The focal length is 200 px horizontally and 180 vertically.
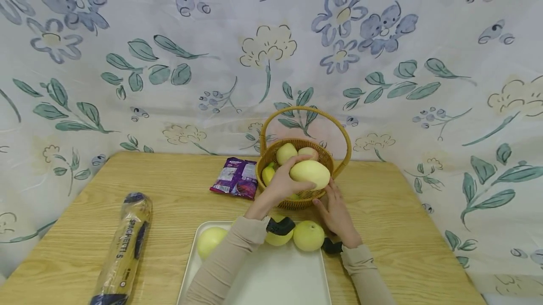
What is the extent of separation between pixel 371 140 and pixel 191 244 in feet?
2.052

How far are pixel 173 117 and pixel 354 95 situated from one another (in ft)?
1.692

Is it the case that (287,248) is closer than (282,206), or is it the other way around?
(287,248)

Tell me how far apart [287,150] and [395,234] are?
15.56 inches

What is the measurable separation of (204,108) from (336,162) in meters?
0.423

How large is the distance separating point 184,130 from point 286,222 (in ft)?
1.460

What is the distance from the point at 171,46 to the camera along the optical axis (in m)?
0.435

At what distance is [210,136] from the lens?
64.5cm

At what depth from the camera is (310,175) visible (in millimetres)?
416

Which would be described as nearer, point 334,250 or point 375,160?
point 334,250

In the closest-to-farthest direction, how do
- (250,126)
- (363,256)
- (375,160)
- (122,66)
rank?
1. (363,256)
2. (122,66)
3. (250,126)
4. (375,160)

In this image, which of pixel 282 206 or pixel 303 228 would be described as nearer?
pixel 303 228

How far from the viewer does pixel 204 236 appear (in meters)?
0.440

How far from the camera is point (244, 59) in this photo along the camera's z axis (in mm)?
472

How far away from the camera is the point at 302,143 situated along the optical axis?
690 mm

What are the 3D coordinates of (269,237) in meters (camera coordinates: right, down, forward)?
(-0.018, 0.219, 0.470)

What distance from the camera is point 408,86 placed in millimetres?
525

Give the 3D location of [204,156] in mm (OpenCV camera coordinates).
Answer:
(-249, 15, 695)

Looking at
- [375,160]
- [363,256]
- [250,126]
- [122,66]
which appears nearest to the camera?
[363,256]

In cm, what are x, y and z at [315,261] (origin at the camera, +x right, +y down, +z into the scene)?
(8.9, 27.8, 46.6)

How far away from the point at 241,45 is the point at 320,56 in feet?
0.595

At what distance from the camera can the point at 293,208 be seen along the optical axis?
569mm

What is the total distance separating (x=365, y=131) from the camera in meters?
0.651
